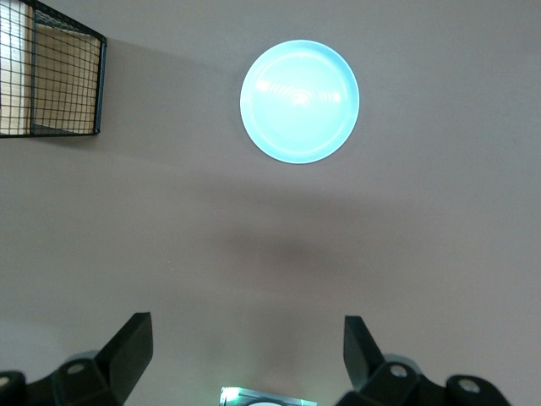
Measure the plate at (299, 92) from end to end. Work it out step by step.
Actual size ≈ 18.6 cm
Endpoints: (256, 145), (342, 59)
Size in the image = √((342 - 256)² + (145 - 59)²) = 122 px
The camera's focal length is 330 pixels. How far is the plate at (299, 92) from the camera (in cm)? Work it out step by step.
Depth = focal length × actual size / size in the image = 330 × 18.6 / 122 = 50.3 cm
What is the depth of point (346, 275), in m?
0.590
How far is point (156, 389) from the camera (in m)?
0.671
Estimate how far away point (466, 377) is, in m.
0.098
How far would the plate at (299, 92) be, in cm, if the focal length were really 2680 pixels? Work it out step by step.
Depth = focal length × actual size / size in the image = 2680 × 18.6 / 122 = 408.6 cm
